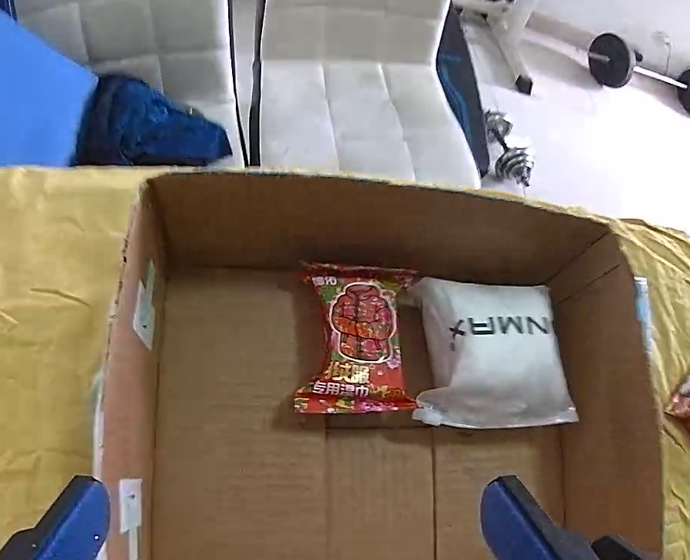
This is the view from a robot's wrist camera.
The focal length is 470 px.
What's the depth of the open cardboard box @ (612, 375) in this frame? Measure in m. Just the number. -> 0.300
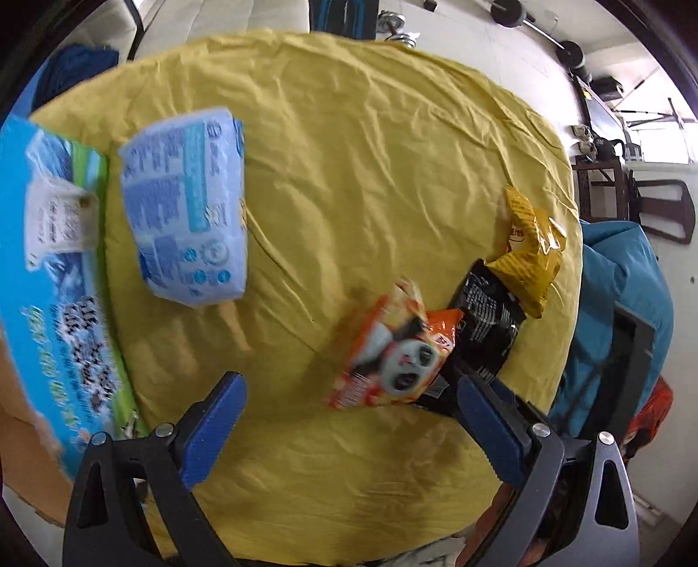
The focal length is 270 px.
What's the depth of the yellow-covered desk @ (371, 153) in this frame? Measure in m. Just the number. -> 0.147
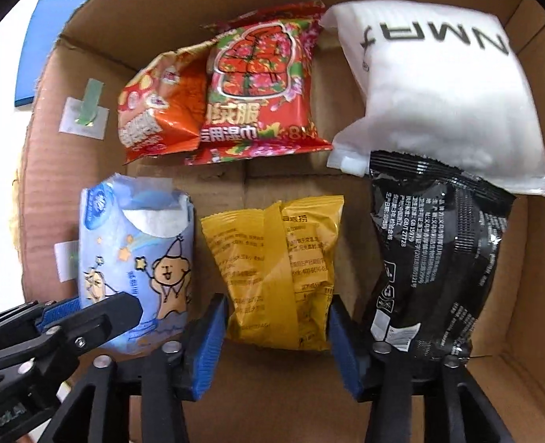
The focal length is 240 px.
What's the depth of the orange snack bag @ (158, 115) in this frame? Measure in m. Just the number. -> 0.087
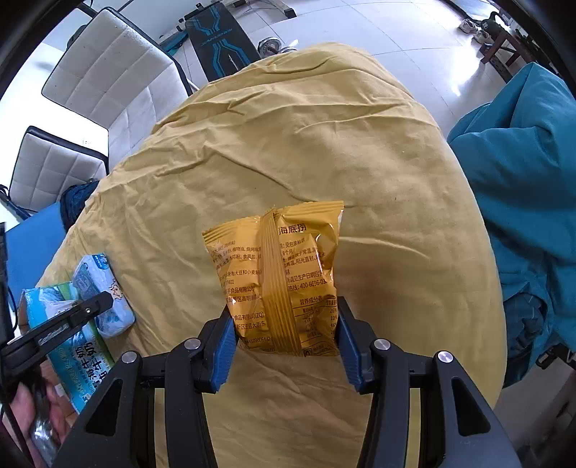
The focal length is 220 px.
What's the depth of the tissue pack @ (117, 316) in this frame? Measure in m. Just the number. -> 0.178
